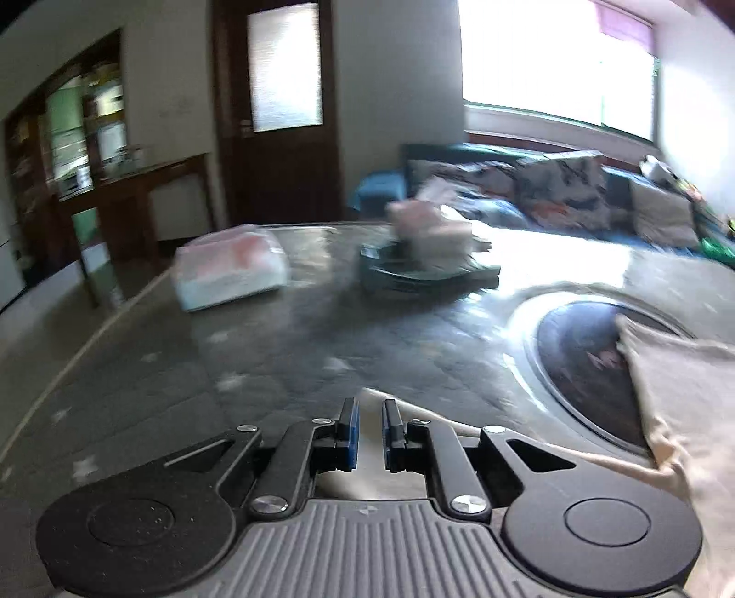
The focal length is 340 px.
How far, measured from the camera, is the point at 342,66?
1.62m

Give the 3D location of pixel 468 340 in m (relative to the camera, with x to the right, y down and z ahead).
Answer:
(0.088, 0.014, 0.298)

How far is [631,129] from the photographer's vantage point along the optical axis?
204.1 cm

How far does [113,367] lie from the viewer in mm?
271

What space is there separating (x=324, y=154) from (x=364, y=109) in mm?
451

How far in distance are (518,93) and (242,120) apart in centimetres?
218.2

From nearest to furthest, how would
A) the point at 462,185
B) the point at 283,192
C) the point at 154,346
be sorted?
the point at 154,346, the point at 462,185, the point at 283,192

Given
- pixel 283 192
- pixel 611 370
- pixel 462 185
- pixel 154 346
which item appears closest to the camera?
pixel 611 370

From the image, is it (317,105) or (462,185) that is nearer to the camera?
(462,185)

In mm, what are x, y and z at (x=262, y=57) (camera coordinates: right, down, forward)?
(-762, -1898, 1790)

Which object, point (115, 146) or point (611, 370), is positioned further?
point (115, 146)

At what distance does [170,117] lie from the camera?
178.6cm

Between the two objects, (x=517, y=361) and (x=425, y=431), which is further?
(x=517, y=361)

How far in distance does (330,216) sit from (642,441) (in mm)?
2308

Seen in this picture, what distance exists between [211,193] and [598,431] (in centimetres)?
251.3

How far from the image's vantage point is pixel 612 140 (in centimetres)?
204.7

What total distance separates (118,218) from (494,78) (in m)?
3.22

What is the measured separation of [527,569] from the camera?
4.1 cm

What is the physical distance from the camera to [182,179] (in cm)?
196.8

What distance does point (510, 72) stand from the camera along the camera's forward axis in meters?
2.03

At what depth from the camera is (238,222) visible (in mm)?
2290

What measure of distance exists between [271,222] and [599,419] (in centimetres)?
246.8

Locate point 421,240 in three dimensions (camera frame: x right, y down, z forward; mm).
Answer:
(63, -101, 403)
